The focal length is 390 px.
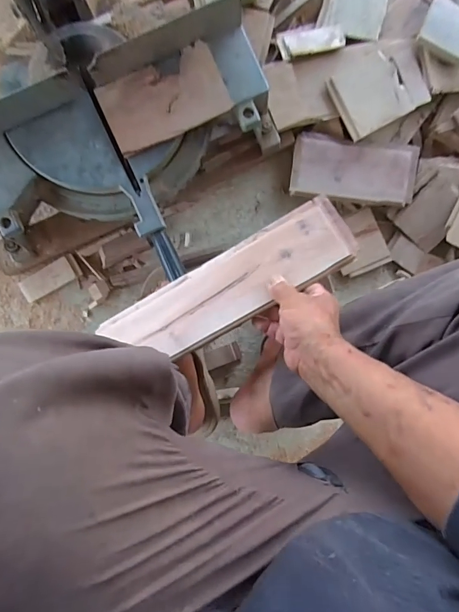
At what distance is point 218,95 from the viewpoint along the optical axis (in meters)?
0.517

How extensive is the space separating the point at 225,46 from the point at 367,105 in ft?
0.735

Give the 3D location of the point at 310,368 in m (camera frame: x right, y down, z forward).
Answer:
(0.083, 0.065, 0.396)

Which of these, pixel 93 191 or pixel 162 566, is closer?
pixel 162 566

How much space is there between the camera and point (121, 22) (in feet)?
1.698

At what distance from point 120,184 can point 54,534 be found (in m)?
0.459

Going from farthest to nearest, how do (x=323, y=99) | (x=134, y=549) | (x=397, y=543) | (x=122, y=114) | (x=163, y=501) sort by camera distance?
(x=323, y=99) → (x=122, y=114) → (x=397, y=543) → (x=163, y=501) → (x=134, y=549)

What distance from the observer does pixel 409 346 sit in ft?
1.368

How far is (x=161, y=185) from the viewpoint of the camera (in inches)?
22.00

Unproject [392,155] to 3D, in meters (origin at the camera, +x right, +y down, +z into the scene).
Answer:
(0.250, -0.230, 0.593)

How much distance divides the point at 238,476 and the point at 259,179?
1.559 ft

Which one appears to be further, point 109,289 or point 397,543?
point 109,289

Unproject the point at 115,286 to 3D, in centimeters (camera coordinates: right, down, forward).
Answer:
(-18.6, -3.2, 63.1)

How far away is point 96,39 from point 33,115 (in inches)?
5.03

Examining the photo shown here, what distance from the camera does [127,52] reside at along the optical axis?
1.592 feet

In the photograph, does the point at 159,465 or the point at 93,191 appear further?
the point at 93,191

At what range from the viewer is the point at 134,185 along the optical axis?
1.749ft

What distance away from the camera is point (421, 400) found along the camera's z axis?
32.3 cm

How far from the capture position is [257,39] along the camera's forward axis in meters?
0.607

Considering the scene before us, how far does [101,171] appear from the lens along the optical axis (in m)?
0.530

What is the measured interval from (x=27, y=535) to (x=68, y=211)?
505 millimetres

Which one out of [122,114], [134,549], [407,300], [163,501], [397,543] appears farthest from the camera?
[122,114]

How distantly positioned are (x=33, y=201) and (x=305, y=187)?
1.334 feet
